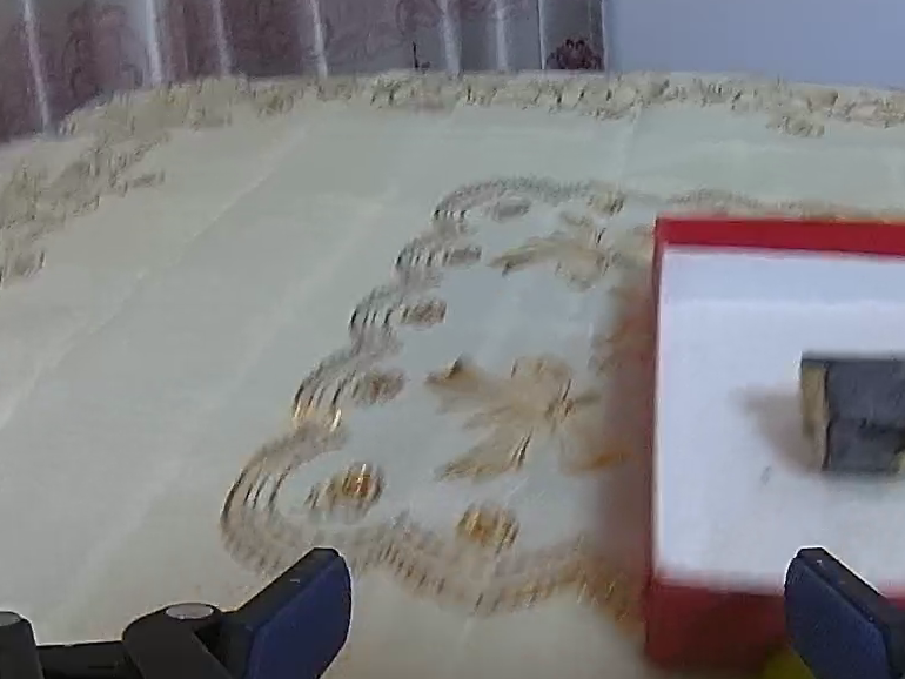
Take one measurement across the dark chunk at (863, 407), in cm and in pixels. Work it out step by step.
Real span ≈ 3.2 cm
Edge pixels: (863, 356), (863, 472)
Span in pixels = 472 - 356 = 116 px
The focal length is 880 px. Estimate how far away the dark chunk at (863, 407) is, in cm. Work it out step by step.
Distance = focal length · real span / span in pixels = 880 · 3.2 / 116 = 24.3 cm
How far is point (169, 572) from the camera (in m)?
0.222
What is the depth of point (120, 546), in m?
0.230
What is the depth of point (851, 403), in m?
0.231
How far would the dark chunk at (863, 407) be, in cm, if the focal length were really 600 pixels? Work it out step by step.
Distance = focal length · real span / span in pixels = 600 · 3.2 / 116 = 16.6 cm
